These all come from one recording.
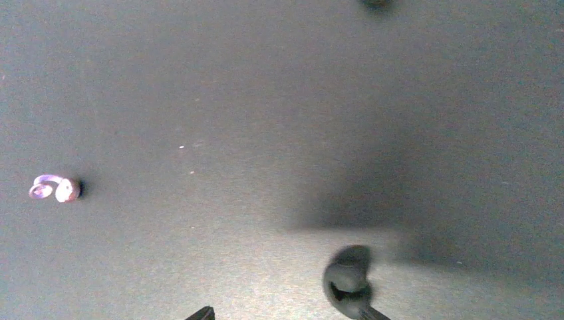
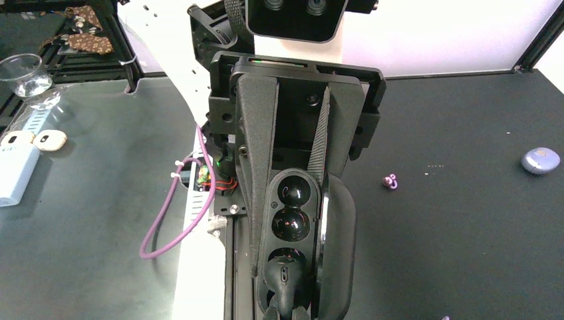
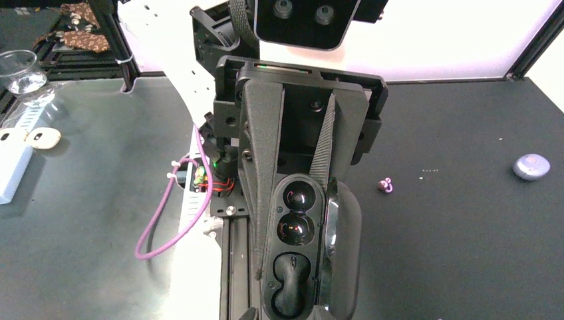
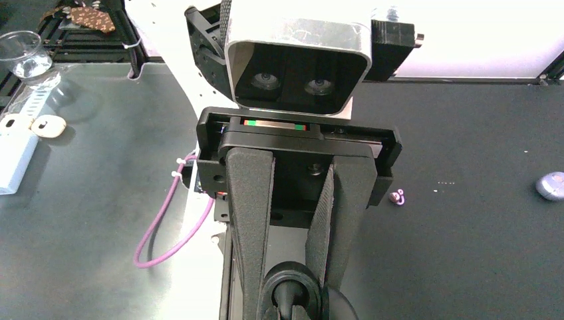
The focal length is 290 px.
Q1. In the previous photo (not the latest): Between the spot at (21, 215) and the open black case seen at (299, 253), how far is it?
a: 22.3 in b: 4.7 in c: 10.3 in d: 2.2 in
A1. a

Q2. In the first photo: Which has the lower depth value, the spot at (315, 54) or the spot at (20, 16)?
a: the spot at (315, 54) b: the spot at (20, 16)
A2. a

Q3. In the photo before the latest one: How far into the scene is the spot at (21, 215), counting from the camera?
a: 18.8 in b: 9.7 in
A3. a

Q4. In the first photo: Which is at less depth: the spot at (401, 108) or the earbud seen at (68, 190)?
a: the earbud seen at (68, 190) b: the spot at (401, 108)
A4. b

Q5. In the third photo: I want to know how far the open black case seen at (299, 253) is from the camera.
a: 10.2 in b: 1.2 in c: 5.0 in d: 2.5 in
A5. c

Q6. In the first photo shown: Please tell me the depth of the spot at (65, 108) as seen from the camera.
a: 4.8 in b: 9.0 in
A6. b

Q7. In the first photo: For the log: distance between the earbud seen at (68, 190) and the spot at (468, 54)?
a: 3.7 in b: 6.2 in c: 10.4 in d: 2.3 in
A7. c

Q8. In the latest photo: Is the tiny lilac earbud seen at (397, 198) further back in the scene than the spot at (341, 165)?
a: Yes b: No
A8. a

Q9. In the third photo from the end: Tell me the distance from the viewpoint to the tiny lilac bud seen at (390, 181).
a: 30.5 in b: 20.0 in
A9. b

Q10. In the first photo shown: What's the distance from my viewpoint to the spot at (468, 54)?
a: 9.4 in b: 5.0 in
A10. b

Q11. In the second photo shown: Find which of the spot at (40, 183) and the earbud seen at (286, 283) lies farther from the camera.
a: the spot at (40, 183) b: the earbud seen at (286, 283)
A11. a

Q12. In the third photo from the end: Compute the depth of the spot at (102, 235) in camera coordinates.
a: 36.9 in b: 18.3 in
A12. b

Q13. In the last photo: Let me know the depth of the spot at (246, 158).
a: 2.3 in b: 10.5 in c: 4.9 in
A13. c

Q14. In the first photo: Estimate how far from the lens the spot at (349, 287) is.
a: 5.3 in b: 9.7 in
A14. a

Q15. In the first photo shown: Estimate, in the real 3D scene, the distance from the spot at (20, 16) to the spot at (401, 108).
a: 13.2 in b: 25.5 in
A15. a

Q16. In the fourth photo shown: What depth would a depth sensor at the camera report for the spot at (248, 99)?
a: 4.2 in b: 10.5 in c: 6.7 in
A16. a

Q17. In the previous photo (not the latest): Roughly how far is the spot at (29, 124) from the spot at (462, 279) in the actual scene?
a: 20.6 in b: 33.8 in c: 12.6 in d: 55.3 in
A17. b

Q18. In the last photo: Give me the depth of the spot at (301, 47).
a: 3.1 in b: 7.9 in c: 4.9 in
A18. a

